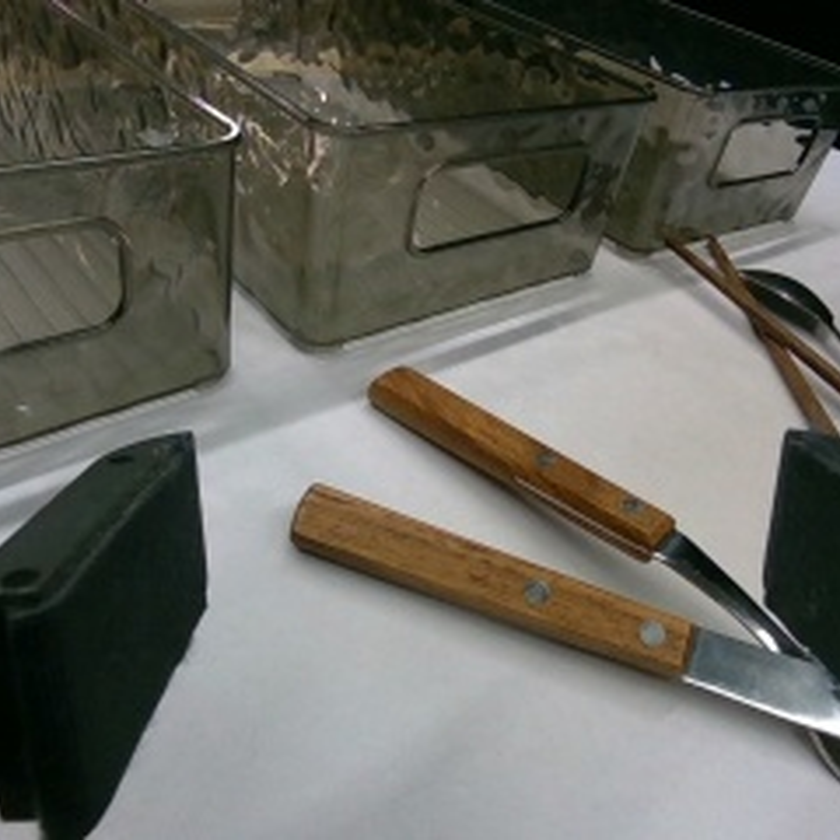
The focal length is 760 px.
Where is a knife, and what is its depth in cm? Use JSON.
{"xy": [351, 533], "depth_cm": 18.4}
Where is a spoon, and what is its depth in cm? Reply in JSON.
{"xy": [778, 288], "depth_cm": 33.8}
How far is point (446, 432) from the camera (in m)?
0.220
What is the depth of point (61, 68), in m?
0.268
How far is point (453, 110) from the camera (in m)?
0.390
